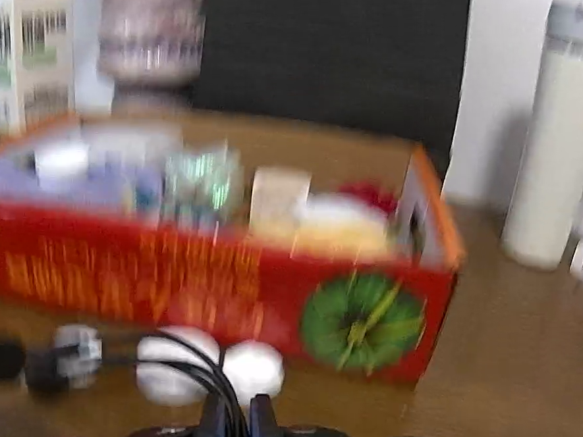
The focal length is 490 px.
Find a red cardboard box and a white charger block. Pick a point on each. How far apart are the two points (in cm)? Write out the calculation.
Red cardboard box: pixel (360, 319), depth ≈ 21.8 cm
White charger block: pixel (254, 369), depth ≈ 22.8 cm
Gap in the image plane ≈ 5.4 cm
Depth gap = 22.8 - 21.8 = 1.0 cm
Total distance = √(gap in the image plane² + depth gap²) = √(5.4² + 1.0²) = 5.5 cm
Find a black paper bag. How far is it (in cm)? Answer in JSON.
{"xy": [338, 4], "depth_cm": 38.0}
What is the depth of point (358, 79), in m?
0.403
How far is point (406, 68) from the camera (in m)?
0.379
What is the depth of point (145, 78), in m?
0.475
